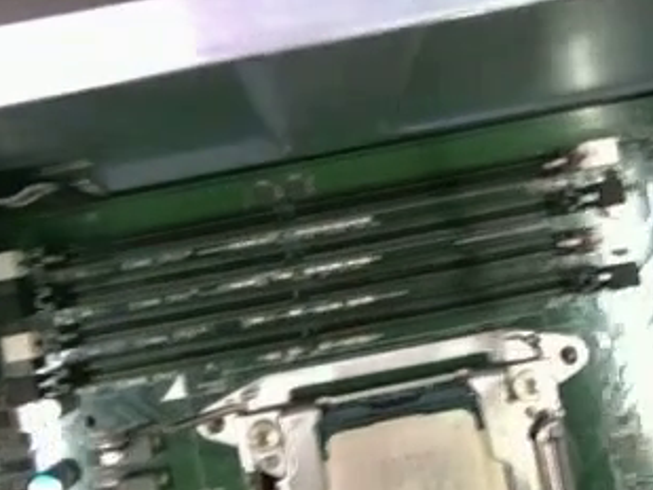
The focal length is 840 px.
**Where along the depth axis is the cpu at (404, 482), counting from the camera?**
~0.209 m

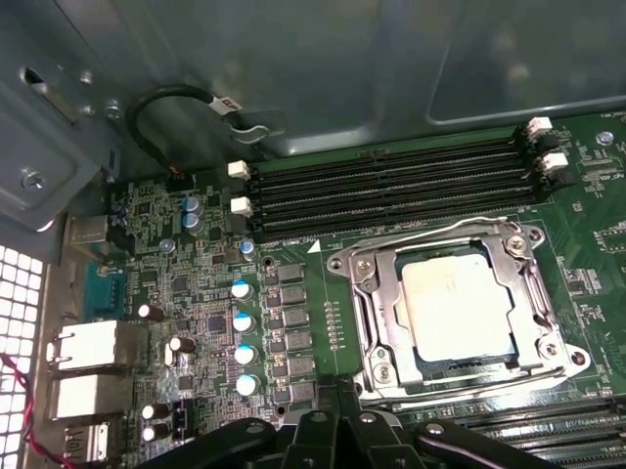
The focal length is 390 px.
**Where along the depth axis is the cpu cover at (380, 314), counting from the camera?**
~0.168 m

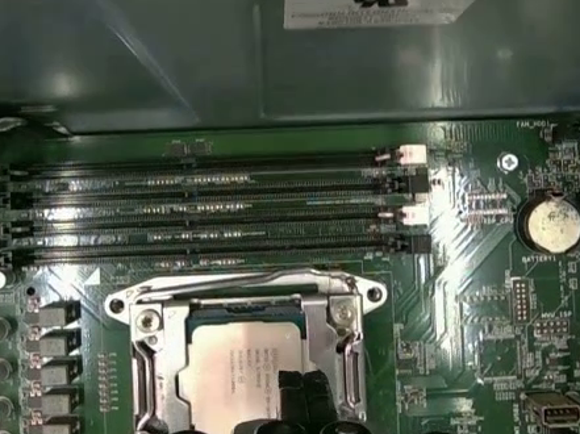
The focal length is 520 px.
**Where along the depth axis is the cpu cover at (247, 301), counting from the camera?**
~0.187 m

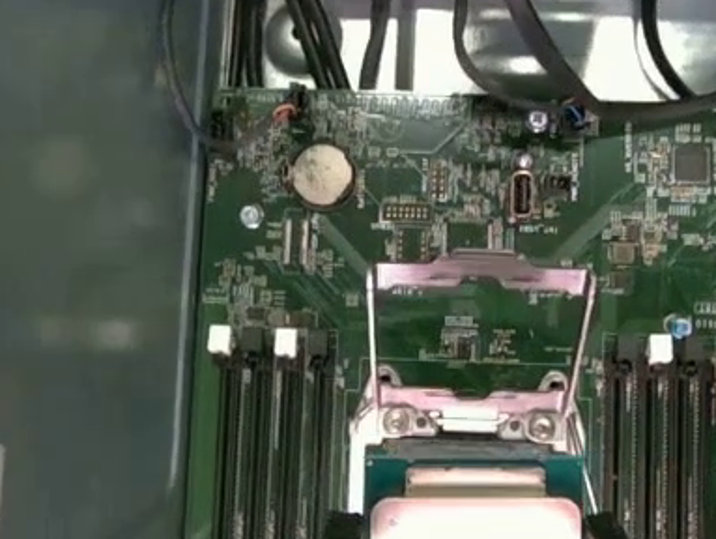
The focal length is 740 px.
**Where along the depth axis is the surface at (662, 506), counting from the camera?**
~0.229 m

